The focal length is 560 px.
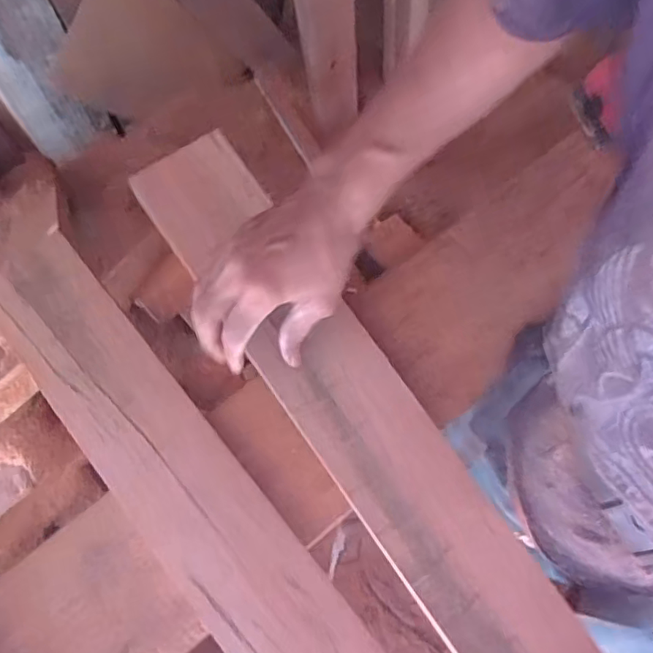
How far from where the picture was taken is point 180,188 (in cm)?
54.0

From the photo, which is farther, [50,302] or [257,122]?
[257,122]

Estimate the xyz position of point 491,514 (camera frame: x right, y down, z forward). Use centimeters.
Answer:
(14.2, 16.3, 46.9)

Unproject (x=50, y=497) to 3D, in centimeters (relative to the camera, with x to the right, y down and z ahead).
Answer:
(-25.9, 16.1, 50.2)

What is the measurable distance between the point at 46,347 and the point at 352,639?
374mm

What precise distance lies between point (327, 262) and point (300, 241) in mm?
25

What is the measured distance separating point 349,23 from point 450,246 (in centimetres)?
90.9

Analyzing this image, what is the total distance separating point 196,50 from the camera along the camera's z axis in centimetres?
123.3

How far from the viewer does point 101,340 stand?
1.678 feet

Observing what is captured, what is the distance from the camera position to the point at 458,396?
0.532m

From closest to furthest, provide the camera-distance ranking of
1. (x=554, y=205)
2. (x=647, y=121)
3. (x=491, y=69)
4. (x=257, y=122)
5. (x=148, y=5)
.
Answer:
1. (x=647, y=121)
2. (x=491, y=69)
3. (x=554, y=205)
4. (x=148, y=5)
5. (x=257, y=122)

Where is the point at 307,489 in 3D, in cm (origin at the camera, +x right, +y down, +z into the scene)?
(-1.8, 15.2, 50.1)

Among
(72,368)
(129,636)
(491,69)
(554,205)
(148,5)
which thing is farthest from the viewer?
(148,5)

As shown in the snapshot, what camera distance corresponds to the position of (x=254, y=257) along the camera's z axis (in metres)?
0.396

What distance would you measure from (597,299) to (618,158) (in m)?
0.395

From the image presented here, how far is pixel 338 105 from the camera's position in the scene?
1.364 meters

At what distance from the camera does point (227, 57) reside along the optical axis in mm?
1288

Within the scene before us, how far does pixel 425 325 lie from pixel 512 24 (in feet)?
0.894

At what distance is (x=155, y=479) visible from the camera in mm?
467

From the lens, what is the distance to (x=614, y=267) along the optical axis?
0.273 m

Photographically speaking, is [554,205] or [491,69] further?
[554,205]

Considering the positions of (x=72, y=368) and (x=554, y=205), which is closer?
(x=72, y=368)

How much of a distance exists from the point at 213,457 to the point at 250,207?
238mm
